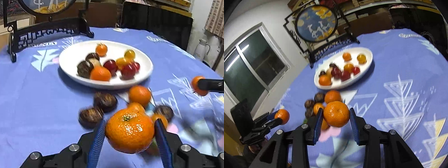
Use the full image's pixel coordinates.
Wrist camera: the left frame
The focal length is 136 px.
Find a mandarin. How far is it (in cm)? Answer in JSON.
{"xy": [130, 132], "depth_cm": 10.3}
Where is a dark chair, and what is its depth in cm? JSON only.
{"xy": [158, 21], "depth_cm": 139.3}
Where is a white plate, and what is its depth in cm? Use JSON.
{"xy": [78, 52], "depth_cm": 39.2}
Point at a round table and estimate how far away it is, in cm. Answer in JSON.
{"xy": [21, 98], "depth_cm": 22.3}
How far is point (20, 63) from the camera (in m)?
0.328
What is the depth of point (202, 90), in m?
0.199
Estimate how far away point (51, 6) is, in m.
0.409
